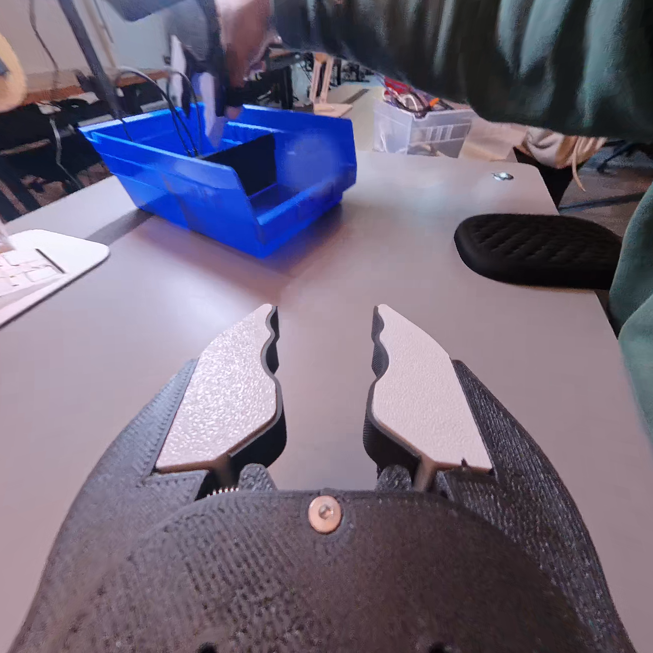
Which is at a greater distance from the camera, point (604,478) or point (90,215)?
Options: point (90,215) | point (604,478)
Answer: point (90,215)
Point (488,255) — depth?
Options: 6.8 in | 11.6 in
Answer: 11.6 in
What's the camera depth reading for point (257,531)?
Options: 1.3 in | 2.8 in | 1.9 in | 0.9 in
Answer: 1.9 in
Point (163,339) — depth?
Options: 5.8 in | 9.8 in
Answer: 9.8 in
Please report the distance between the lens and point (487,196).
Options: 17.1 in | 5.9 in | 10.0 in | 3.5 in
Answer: 17.1 in
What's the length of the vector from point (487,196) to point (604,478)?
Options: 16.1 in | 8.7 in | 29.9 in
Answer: 16.1 in
